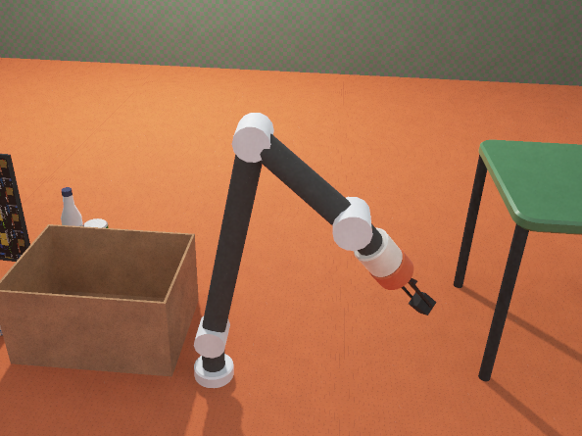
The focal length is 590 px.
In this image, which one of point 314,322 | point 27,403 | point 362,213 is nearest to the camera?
point 362,213

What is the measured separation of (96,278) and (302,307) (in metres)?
0.585

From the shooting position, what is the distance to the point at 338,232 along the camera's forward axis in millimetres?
1059

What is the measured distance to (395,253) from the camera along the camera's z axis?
1.134 m

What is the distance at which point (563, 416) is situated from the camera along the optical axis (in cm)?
135.2

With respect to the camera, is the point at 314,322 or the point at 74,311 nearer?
the point at 74,311

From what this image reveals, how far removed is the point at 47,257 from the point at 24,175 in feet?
2.919

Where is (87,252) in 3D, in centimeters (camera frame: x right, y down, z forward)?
(-55.8, 9.4, 162.3)

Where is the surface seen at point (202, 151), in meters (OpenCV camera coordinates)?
(-0.389, -0.293, 2.597)

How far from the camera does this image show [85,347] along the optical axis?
139.7 cm

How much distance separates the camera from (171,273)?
1.637 metres

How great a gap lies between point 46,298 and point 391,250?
2.555ft

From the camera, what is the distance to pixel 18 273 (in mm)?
1439

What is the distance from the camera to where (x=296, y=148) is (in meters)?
2.655

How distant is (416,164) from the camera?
100.17 inches

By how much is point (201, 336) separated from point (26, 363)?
46.5 cm

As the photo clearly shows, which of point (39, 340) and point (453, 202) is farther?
point (453, 202)
